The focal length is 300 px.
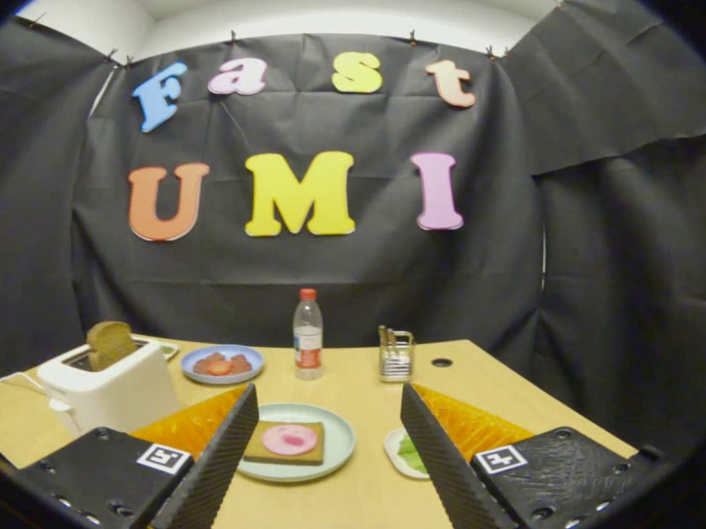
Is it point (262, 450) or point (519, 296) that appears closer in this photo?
point (262, 450)

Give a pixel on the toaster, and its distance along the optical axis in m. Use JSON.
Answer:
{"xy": [111, 389], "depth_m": 0.227}

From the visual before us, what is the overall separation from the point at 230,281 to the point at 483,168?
99.9 centimetres

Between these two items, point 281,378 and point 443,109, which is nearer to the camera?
point 281,378

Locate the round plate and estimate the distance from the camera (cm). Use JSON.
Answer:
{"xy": [341, 445], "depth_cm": 35.2}

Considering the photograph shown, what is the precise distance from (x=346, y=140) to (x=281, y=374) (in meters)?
0.85

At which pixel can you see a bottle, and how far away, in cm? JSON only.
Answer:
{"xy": [306, 334], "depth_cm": 60.7}

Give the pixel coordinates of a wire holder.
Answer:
(395, 353)

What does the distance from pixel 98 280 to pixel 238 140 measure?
79.0 centimetres

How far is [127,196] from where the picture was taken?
0.81 metres

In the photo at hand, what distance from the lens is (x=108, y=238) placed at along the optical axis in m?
0.79

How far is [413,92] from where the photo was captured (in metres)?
0.94

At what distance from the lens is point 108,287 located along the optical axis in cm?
80.7

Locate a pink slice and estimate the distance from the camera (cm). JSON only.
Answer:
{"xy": [289, 439], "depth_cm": 34.3}

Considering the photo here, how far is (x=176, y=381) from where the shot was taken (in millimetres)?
523

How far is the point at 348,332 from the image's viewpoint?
970 millimetres

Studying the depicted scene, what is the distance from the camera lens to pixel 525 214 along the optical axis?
950 millimetres

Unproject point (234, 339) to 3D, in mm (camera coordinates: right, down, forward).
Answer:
(-398, 295, 916)

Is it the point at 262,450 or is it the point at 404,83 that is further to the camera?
the point at 404,83

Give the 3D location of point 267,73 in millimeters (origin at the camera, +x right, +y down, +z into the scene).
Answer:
(-320, -842, 869)

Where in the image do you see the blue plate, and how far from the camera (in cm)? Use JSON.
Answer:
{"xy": [221, 363], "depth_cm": 60.7}

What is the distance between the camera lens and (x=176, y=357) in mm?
663

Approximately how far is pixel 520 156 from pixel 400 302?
788 mm
